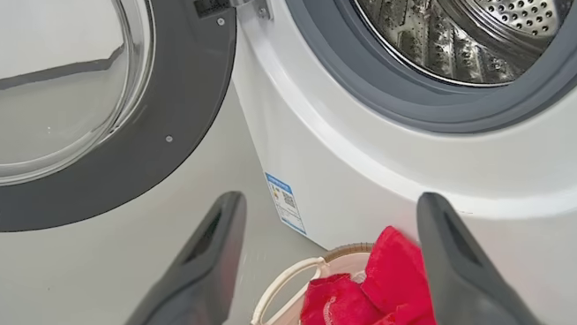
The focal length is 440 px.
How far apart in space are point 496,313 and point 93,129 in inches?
20.14

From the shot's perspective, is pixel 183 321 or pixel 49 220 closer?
pixel 183 321

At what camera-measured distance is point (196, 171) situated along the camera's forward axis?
3.540ft

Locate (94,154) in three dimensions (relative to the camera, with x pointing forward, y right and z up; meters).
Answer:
(0.518, -0.227, 0.010)

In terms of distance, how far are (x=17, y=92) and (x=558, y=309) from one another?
0.572 meters

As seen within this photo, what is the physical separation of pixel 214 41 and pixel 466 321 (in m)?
0.482

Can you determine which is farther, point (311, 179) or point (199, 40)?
point (311, 179)

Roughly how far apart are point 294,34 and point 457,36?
1.166 ft

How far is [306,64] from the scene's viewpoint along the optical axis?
52.3cm

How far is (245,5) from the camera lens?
0.532 metres

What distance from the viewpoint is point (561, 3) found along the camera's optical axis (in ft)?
1.980

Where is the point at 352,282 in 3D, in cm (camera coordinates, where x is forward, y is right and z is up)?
(54.3, 8.0, -15.2)

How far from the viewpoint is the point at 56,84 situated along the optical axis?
0.464m

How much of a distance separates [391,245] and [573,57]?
0.280 meters

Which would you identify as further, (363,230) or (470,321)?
(363,230)

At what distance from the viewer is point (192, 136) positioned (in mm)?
557

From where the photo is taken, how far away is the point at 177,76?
513 millimetres

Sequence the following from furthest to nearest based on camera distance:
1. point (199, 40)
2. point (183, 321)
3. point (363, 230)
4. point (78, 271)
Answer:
point (78, 271) > point (363, 230) > point (199, 40) > point (183, 321)

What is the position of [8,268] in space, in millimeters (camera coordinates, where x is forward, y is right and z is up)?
(951, -604, -227)

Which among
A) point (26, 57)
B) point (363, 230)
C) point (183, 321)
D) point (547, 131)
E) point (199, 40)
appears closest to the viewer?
point (183, 321)

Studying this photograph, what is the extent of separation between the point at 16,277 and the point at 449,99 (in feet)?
3.077

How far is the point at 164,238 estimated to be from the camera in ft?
2.975

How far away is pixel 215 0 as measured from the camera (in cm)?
50.0
